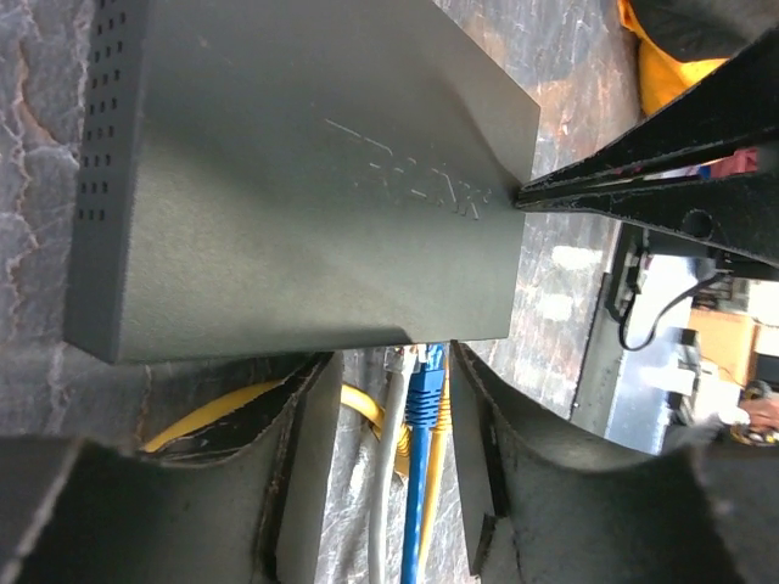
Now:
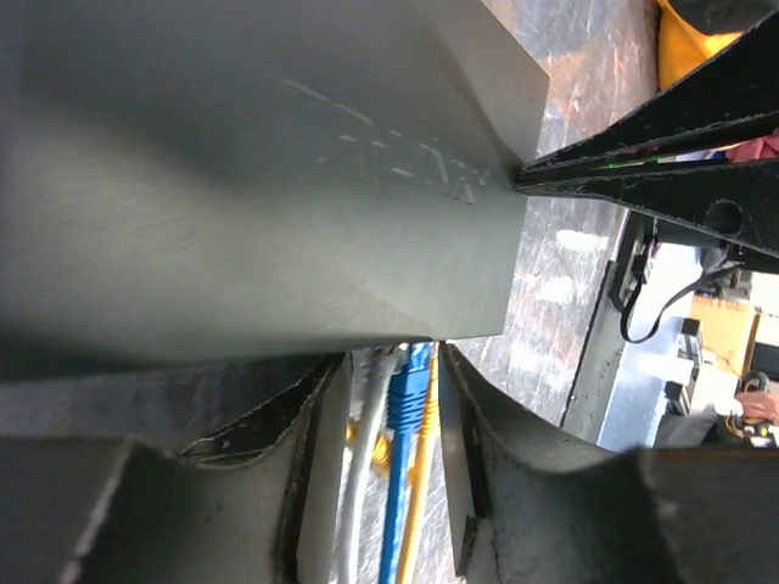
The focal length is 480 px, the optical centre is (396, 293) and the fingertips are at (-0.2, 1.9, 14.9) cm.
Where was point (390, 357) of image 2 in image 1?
[410, 356]
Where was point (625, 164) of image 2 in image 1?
[613, 183]
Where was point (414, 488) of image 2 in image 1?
[429, 485]
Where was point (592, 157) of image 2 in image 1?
[583, 178]
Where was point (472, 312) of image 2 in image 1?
[481, 315]
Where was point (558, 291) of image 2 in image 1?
[557, 301]
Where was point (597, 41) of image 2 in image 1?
[581, 71]
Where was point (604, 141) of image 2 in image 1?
[593, 164]
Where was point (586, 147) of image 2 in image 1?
[577, 169]
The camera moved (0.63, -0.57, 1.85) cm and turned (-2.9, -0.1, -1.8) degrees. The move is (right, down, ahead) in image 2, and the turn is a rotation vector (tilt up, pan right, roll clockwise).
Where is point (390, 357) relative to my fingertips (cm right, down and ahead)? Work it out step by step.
Match in image 1: (410, 356)
Lens distortion: small
With the camera's turn undone = (410, 356) rotated by (2.9, 0.1, 1.8) degrees = (409, 332)
Shift in y = 332 − 357 = -25 px
Pixels from centre = 332 − 293 = 39 px
Depth = (focal length × move down − pixels from centre × move ahead) / shift = (480 × (-0.57) − 39 × 1.85) / (-25) = (-273.6 − 72.15) / (-25) = -345.75 / (-25) = 13.8 cm
Right of the camera = (x − centre x) × depth / focal length = (390 − 396) × 13.8 / 480 = -0.2 cm
Down from the camera = (y − centre y) × depth / focal length = (357 − 293) × 13.8 / 480 = 1.8 cm
From the fingertips = (right, down, depth) − fingertips = (-0.2, 1.8, 13.8) − (-0.2, 1.9, 14.9) = (0.0, -0.1, -1.1) cm
Between the fingers? yes
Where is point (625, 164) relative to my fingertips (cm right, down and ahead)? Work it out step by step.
Match in image 1: (613, 183)
Lens distortion: small
With the camera's turn undone = (613, 183) rotated by (2.9, 0.1, 1.8) degrees = (621, 164)
Shift in x = 621 − 625 = -4 px, too small to triangulate
Estimated depth ≈ 13.0 cm
Right of the camera = (x − centre x) × depth / focal length = (625 − 396) × 13.0 / 480 = 6.2 cm
Down from the camera = (y − centre y) × depth / focal length = (164 − 293) × 13.0 / 480 = -3.5 cm
From the fingertips = (right, down, depth) − fingertips = (6.2, -3.5, 13.0) − (-0.2, 1.9, 14.9) = (6.4, -5.4, -1.9) cm
Between the fingers? no
